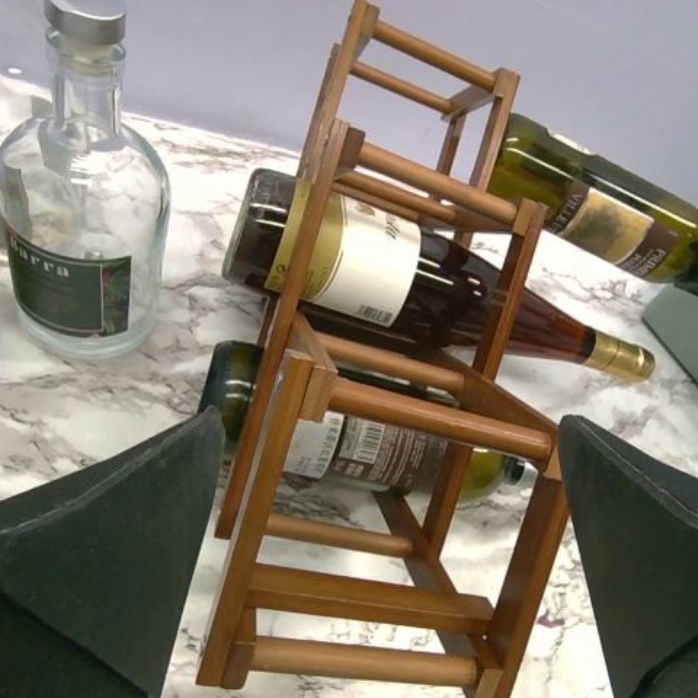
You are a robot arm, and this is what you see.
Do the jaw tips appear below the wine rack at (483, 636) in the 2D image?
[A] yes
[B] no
B
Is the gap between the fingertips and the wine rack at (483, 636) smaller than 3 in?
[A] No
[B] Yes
A
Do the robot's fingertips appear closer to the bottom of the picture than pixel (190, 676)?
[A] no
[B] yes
A
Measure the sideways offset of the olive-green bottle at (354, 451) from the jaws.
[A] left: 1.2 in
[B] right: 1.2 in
A
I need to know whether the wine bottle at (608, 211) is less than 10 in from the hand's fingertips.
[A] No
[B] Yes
A
